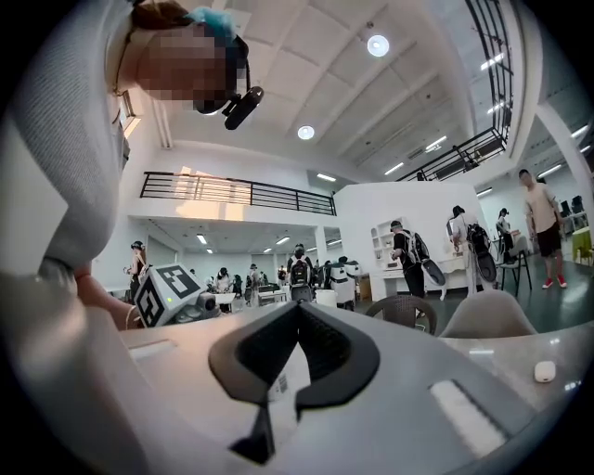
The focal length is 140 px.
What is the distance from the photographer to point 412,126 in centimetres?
404.1

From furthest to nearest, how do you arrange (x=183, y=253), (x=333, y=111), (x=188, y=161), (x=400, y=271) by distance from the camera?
(x=183, y=253) → (x=333, y=111) → (x=188, y=161) → (x=400, y=271)

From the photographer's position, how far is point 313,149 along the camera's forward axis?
211.56 inches

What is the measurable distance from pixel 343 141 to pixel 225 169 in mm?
4903

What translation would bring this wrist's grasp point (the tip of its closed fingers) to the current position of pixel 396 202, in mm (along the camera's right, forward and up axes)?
(2362, 2915, 785)

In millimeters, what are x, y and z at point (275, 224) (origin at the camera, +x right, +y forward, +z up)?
(-694, 3755, 230)

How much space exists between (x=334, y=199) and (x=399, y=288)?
3472 mm

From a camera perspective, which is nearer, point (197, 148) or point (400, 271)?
point (400, 271)

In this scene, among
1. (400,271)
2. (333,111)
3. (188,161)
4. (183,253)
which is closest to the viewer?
(400,271)

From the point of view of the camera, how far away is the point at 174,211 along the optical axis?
101.84 inches

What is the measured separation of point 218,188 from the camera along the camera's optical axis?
3.392 meters

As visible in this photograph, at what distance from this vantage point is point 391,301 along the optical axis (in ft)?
3.274

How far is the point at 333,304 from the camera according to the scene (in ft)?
1.794

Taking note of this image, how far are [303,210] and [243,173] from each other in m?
2.201

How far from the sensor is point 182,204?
8.848 feet

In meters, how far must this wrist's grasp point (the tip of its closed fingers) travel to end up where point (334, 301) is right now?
0.529

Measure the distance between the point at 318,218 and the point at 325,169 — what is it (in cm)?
243.4

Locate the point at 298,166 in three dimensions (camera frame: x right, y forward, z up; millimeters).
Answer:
(-90, 4982, 2480)

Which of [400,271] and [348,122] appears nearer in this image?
[400,271]

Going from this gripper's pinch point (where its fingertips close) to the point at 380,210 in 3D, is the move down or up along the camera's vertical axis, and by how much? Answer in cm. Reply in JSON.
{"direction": "up", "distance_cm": 64.5}

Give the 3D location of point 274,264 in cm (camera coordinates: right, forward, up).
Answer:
(-129.6, 668.7, -158.5)

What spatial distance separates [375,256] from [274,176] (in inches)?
151.48

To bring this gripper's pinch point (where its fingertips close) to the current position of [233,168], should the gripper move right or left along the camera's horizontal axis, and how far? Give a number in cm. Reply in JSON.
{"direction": "left", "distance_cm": 200.8}

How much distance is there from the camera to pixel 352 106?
149.62 inches

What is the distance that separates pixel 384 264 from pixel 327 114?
208.88 inches

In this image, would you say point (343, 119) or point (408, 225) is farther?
point (343, 119)

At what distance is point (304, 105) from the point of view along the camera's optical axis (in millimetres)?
3700
